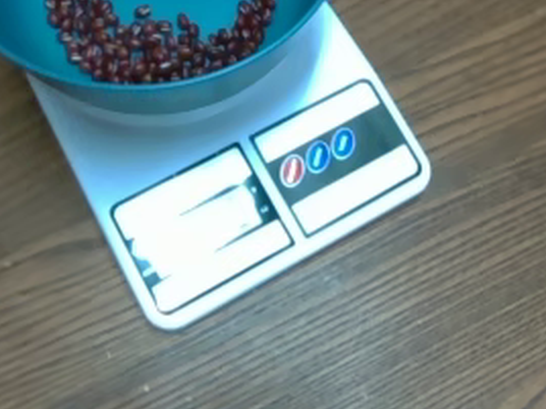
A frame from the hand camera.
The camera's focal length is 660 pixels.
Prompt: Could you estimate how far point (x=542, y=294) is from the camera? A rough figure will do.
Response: Around 32 centimetres.

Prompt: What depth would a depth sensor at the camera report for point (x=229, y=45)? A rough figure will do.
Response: Around 31 centimetres.

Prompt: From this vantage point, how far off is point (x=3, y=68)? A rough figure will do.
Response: Around 35 centimetres.

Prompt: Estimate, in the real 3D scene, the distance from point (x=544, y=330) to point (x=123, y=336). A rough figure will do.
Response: Around 20 centimetres.

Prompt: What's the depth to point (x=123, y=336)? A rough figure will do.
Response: Around 31 centimetres.

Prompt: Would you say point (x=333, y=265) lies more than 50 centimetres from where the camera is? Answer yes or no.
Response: No.

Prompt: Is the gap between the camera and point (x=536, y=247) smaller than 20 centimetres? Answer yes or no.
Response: No.

